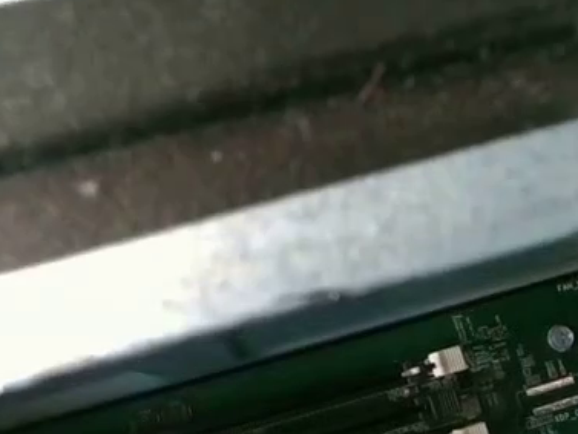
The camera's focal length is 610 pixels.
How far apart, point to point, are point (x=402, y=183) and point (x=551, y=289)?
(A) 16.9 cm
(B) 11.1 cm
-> (A)
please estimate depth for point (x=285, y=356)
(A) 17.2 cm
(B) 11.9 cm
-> (A)
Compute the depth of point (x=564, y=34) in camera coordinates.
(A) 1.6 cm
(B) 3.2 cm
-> (B)
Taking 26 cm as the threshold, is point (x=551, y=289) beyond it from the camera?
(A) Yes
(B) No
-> (B)
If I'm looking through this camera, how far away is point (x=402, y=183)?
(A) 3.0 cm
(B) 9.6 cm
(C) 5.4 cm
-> (A)
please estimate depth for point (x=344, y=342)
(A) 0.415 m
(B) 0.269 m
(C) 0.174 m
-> (C)
